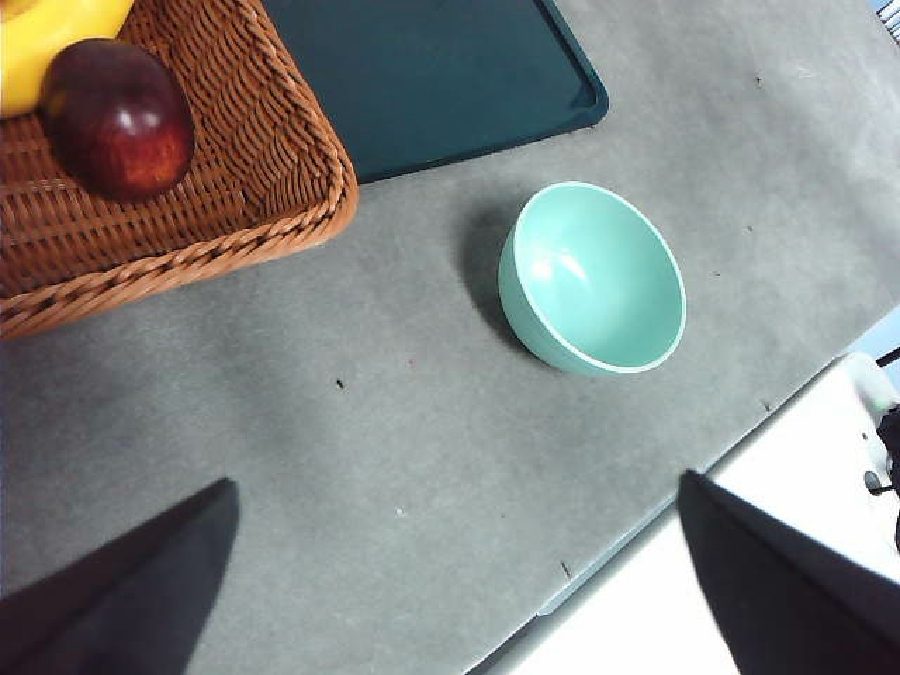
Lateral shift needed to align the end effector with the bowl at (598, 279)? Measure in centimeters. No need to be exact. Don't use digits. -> Right: nine centimetres
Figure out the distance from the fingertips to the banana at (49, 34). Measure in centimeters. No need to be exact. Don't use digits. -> Twenty-eight centimetres
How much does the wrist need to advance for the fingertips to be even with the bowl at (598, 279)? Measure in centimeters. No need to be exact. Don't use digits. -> Thirty-one centimetres
